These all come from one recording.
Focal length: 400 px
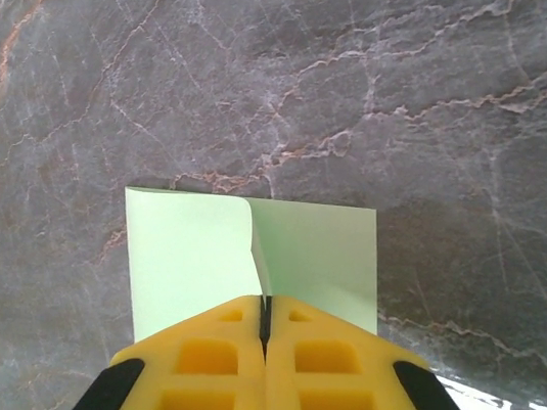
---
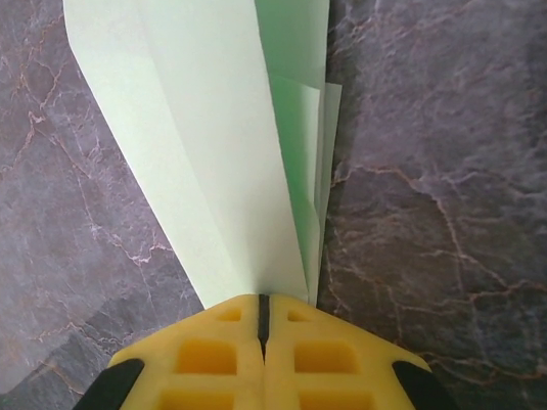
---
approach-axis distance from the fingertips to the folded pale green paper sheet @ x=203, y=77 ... 2 centimeters
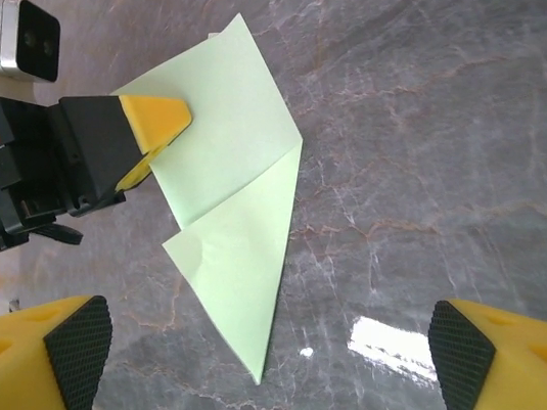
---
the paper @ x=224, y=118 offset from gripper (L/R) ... left by 3 centimeters
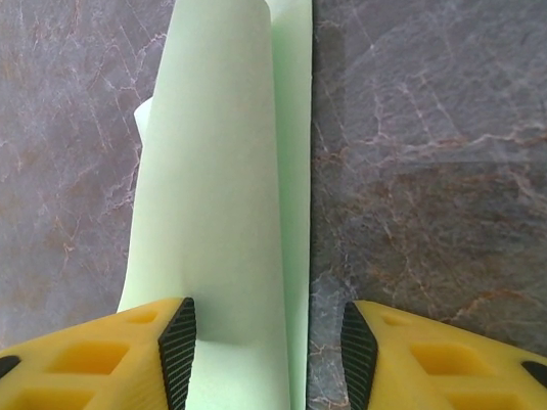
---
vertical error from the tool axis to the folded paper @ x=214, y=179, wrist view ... up by 3 centimeters
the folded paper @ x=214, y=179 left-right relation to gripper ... left
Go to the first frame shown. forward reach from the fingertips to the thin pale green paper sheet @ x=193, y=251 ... 4 centimeters
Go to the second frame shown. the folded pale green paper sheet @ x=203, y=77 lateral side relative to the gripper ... left
